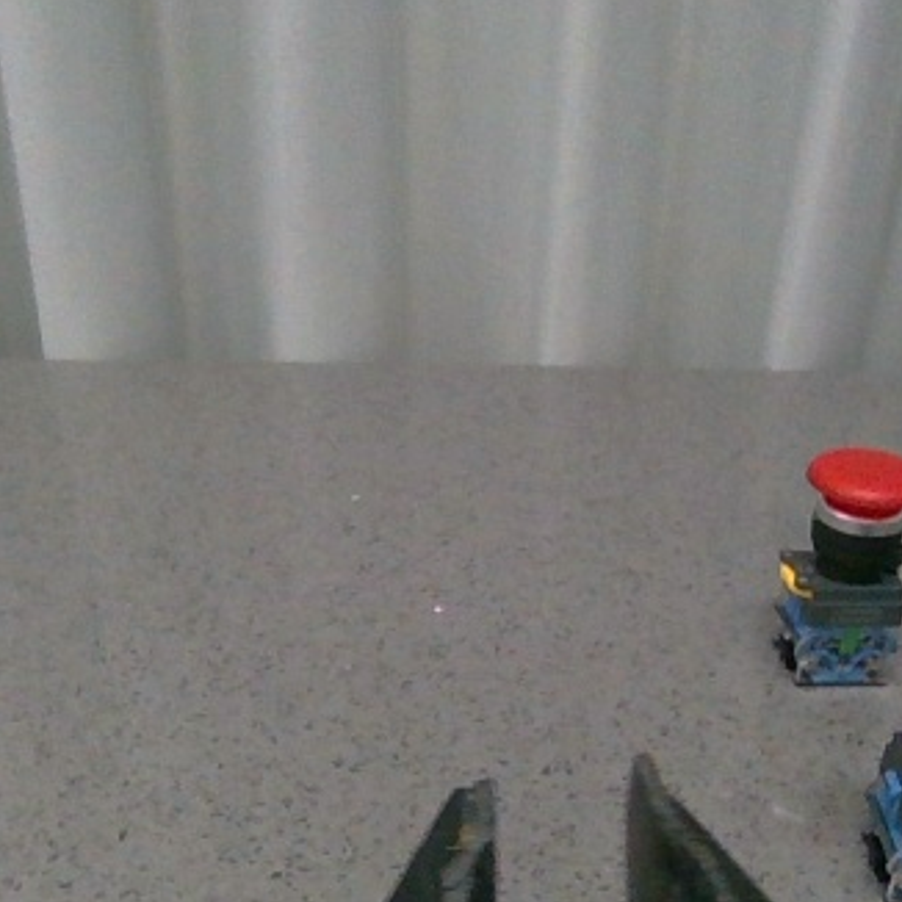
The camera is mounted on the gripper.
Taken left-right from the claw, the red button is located one hundred twenty-seven millimetres right.
